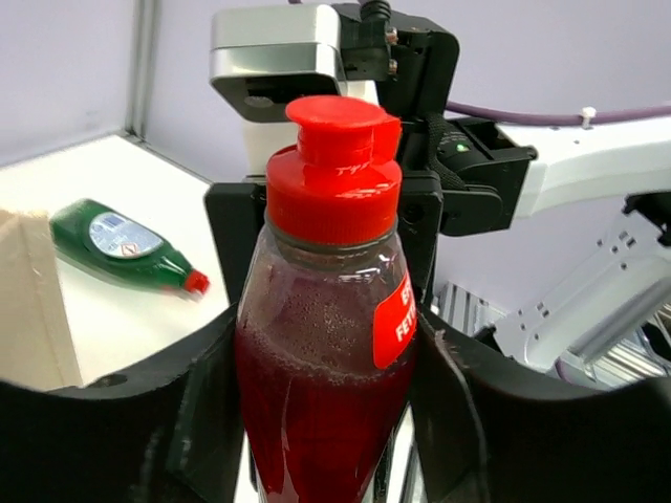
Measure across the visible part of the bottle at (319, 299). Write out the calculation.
True size: about 4.5 cm
Opposite edges: (241, 299), (413, 299)
Apparent size = 413 - 241 = 172 px
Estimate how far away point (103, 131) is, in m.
0.796
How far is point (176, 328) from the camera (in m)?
0.506
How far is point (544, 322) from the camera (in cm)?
42.0
